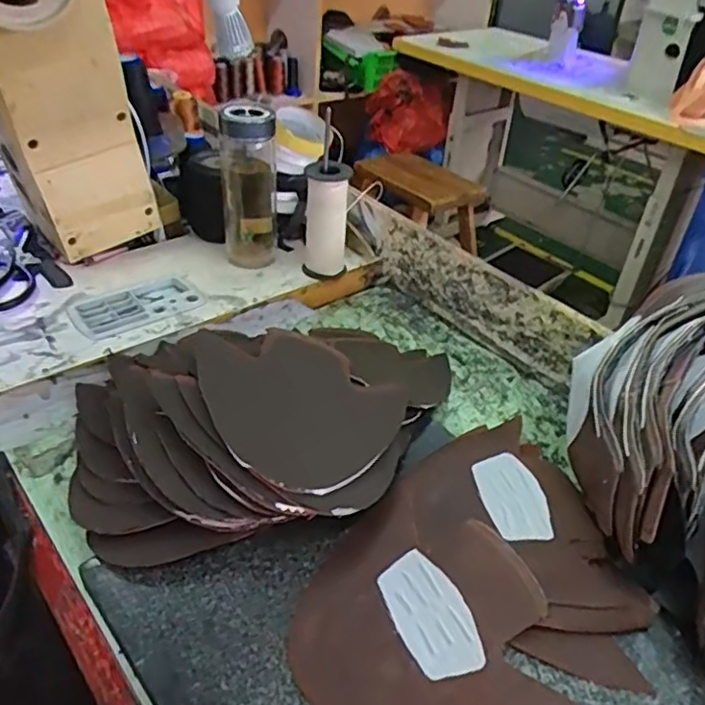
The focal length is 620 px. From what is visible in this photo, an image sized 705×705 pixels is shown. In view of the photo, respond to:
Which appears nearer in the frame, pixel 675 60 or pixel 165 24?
pixel 165 24

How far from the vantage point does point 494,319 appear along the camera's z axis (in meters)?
0.751

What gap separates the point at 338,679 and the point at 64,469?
312mm

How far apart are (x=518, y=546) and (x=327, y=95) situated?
167.4cm

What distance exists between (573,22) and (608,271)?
2.489 ft

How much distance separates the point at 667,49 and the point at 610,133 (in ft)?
1.015

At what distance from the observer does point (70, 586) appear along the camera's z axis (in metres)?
0.487

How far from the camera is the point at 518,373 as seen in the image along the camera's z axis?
744mm

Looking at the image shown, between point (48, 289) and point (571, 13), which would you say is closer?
point (48, 289)

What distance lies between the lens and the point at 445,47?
190.5cm

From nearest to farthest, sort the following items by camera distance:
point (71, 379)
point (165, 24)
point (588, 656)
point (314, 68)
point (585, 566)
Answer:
point (588, 656) < point (585, 566) < point (71, 379) < point (165, 24) < point (314, 68)

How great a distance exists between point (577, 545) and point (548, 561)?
3.1cm

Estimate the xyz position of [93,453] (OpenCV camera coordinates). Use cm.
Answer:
(-23.3, 9.1, 55.7)

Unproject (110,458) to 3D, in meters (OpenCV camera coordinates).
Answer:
(-0.211, 0.093, 0.541)

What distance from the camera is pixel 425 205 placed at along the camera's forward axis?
1.613 m

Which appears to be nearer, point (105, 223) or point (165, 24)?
point (105, 223)

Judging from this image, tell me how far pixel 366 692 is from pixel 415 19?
2204 millimetres

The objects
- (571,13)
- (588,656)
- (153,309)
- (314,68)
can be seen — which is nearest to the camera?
(588,656)

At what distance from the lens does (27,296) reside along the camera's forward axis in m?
0.705

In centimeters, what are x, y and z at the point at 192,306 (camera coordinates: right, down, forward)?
(-19.0, -5.4, 73.5)

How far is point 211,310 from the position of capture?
0.739 m

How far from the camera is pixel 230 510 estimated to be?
474 millimetres

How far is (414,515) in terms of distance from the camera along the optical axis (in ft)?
1.666
